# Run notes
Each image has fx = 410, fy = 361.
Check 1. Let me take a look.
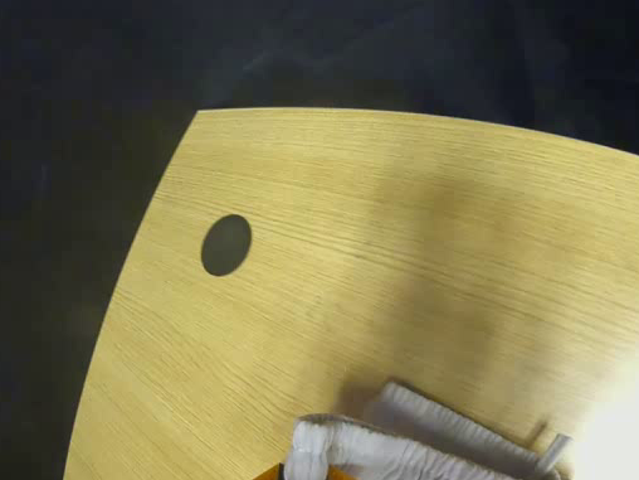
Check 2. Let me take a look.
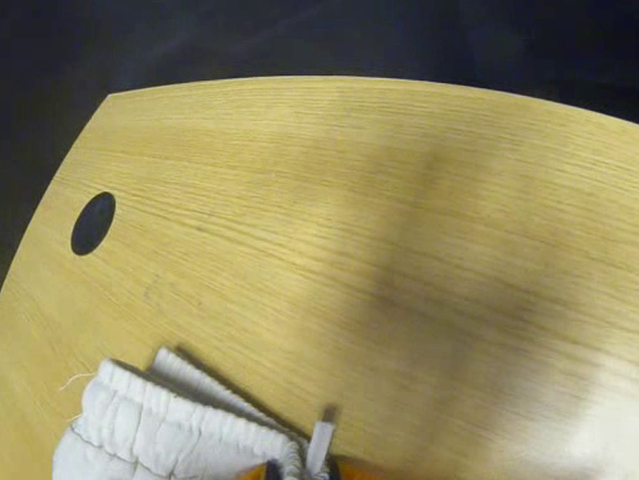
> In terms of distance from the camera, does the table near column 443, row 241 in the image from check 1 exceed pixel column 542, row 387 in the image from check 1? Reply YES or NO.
YES
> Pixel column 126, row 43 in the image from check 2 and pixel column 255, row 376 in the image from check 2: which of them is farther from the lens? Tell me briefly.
pixel column 126, row 43 in the image from check 2
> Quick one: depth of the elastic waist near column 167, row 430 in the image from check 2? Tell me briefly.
Approximately 14.3 cm.
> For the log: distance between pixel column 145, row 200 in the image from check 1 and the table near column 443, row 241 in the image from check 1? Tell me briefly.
30.4 cm or so.
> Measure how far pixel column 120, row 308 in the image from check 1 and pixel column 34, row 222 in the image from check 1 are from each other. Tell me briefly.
approx 13.6 cm
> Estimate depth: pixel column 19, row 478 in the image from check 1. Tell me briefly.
28.2 cm from the camera.
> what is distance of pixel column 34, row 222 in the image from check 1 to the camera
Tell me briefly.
Roughly 28.7 cm from the viewpoint.
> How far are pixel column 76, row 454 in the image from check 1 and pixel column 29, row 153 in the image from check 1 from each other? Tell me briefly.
Just about 37.0 cm.
